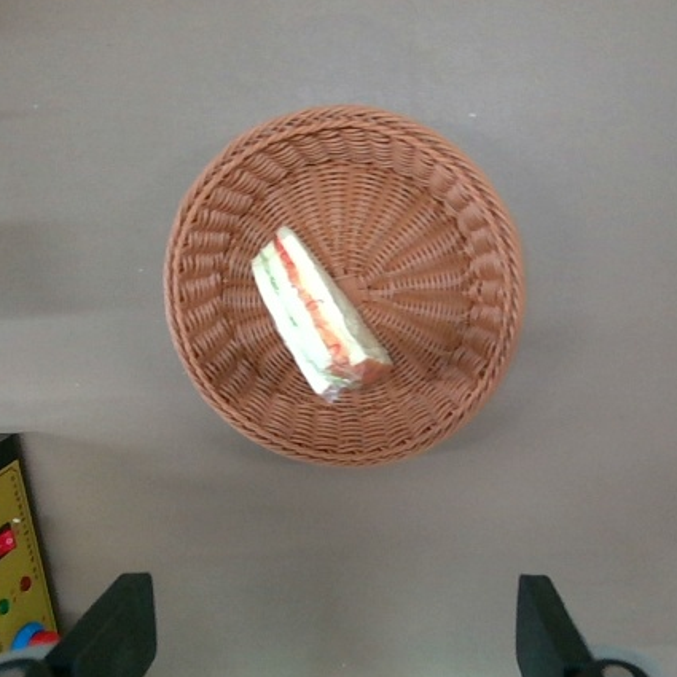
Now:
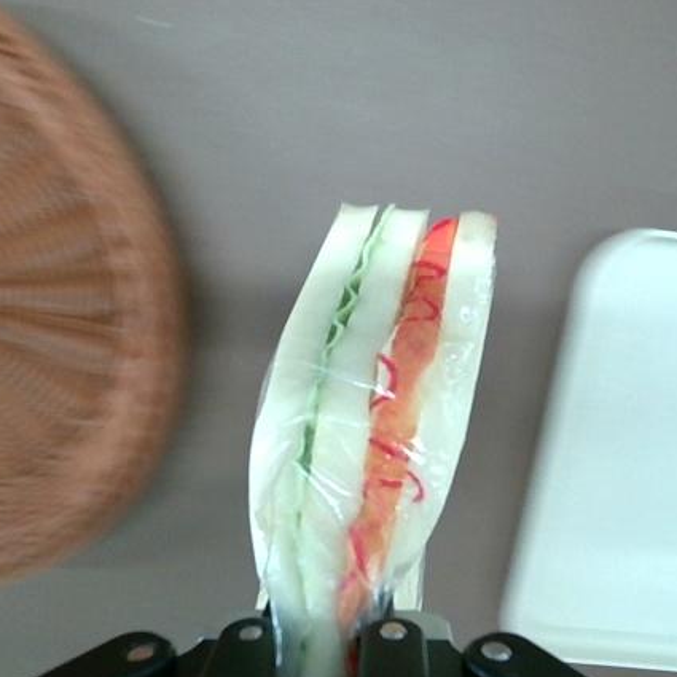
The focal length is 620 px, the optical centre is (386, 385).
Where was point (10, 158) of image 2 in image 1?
[406, 204]
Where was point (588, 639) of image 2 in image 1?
out of view
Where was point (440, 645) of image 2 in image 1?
on the gripper
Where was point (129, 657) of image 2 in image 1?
on the gripper
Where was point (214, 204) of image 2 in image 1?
[513, 209]
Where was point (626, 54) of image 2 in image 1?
out of view
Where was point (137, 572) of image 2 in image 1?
[477, 448]
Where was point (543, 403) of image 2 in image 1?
out of view
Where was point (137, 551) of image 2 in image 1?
[476, 434]
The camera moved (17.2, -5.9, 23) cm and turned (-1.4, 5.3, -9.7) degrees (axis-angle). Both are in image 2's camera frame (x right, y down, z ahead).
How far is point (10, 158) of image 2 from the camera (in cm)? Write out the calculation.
Same point in image 1: (406, 204)
Lens distortion: small
With the camera's turn undone = (406, 204) rotated by (1.4, -5.3, 9.7) degrees = (381, 189)
Shift in x = 381 - 10 = 371 px
Pixels from centre = 381 - 386 = -5 px
Depth = (focal length * move right - pixels from centre * move ahead) / shift = (620 * 17.2 - (-5) * 23) / 371 = (10664 - (-115)) / 371 = 10779 / 371 = 29.1 cm
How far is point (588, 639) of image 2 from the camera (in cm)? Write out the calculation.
Same point in image 1: out of view, so can't triangulate
Depth: about 39.1 cm
